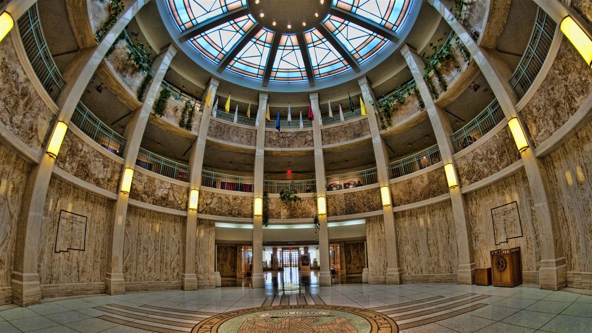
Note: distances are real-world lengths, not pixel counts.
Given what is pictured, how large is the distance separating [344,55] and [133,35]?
10630 millimetres

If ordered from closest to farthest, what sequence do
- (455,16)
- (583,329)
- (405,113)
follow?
(583,329) < (455,16) < (405,113)

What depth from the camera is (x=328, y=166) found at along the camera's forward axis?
19.1 m

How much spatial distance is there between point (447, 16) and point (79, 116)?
603 inches

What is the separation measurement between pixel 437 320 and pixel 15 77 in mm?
10980

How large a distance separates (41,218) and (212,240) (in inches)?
301

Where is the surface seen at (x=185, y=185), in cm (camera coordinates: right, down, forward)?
(-559, 96, 1433)

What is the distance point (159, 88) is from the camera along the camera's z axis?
1375 cm

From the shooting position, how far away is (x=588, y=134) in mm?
6855

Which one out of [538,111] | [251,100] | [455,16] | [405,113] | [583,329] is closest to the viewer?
[583,329]

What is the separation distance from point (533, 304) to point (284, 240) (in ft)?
46.4

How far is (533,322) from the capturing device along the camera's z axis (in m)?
4.53

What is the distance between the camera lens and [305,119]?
19359mm

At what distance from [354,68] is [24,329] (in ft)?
54.3

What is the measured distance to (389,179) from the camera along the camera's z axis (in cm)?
1474

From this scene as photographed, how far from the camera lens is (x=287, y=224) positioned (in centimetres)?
1586

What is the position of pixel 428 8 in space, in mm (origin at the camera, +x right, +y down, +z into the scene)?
(6162, -7308, 13117)

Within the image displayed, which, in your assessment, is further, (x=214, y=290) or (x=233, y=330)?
(x=214, y=290)

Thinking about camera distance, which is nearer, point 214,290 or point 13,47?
point 13,47

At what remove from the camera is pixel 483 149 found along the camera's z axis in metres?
10.8

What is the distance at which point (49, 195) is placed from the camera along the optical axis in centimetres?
902

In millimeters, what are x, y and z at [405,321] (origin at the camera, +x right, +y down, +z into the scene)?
(1995, 2823, 5141)

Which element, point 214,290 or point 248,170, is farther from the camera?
point 248,170
